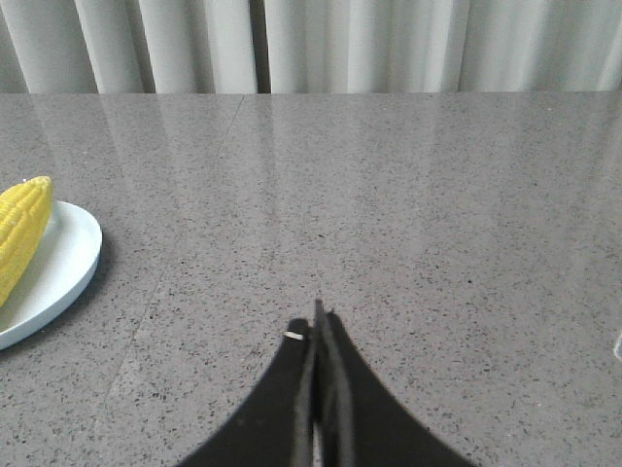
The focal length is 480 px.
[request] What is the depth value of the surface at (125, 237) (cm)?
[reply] 41.7
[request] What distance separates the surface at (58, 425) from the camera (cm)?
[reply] 26.9
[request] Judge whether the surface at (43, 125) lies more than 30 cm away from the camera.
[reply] Yes
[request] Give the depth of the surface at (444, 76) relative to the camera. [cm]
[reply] 68.1
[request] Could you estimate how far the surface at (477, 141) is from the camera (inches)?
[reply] 22.0
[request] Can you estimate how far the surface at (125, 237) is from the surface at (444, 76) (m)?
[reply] 0.491
